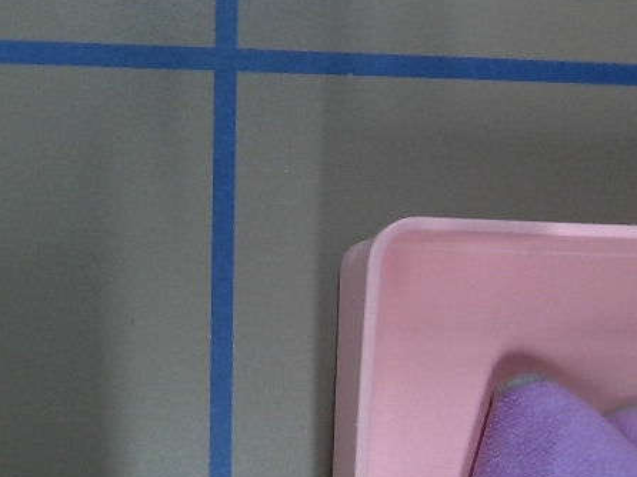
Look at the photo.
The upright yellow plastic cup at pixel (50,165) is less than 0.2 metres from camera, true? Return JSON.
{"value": null}
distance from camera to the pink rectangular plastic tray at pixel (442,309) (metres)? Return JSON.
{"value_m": 0.310}
